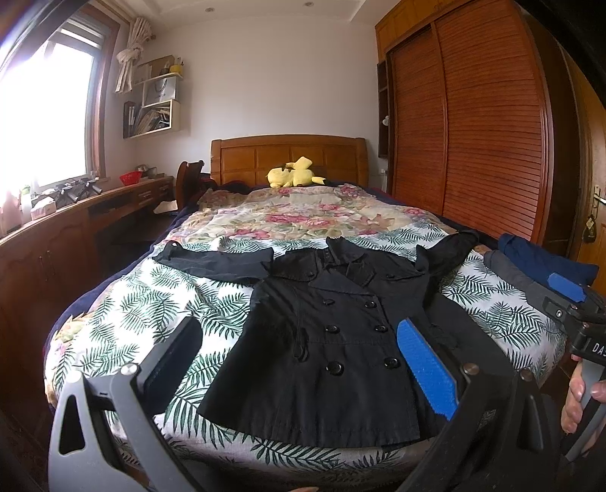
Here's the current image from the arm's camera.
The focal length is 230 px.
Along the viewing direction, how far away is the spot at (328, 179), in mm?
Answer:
1888 millimetres.
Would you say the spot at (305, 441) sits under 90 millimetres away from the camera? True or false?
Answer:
False.
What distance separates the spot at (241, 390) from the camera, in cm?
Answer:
27.0 centimetres.
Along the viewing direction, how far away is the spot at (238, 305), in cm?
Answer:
50.6 centimetres.
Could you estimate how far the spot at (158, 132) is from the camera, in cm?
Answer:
171.3 centimetres.
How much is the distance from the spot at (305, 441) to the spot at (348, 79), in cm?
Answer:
259.8 centimetres.
